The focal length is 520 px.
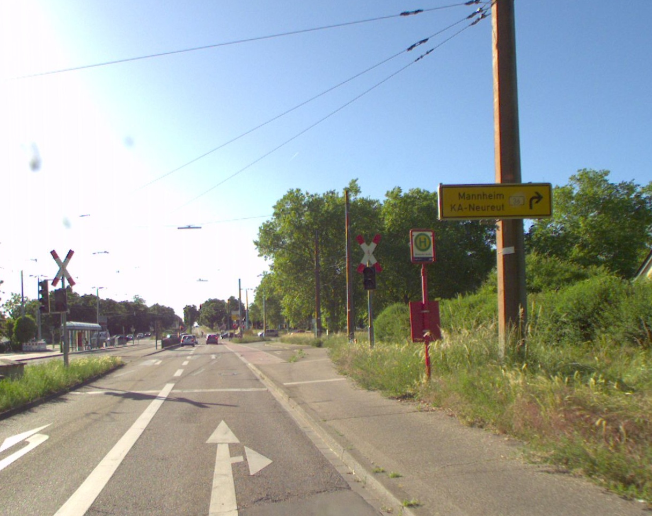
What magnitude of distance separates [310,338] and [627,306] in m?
35.2

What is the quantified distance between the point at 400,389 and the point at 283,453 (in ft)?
14.4

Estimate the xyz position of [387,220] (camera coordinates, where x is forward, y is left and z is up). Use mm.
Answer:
(62780, -6234, 3910)

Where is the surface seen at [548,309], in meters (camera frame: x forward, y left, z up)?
(16.55, -6.06, -1.57)

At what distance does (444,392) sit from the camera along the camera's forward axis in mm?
8559

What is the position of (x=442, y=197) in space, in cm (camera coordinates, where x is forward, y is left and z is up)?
(991, -188, 98)

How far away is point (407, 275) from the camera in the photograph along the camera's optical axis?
190 ft

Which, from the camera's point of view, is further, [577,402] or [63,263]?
[63,263]

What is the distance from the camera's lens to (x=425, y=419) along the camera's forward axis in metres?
7.63

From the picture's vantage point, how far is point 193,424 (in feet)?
26.3

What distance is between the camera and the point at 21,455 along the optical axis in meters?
5.55

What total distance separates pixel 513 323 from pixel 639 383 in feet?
39.4

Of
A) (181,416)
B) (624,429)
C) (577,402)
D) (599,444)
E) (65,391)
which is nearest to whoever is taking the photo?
(599,444)

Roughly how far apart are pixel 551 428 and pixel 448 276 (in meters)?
58.8

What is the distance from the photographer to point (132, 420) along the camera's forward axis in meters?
8.29

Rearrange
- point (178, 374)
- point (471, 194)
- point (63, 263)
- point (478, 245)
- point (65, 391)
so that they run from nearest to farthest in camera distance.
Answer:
point (471, 194)
point (65, 391)
point (63, 263)
point (178, 374)
point (478, 245)

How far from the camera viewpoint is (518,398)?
20.6 ft

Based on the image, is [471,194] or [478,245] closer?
[471,194]

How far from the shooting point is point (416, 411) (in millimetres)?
8358

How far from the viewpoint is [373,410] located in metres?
8.51

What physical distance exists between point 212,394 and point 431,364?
16.8 ft

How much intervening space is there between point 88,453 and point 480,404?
500 cm

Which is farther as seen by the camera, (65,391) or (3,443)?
(65,391)
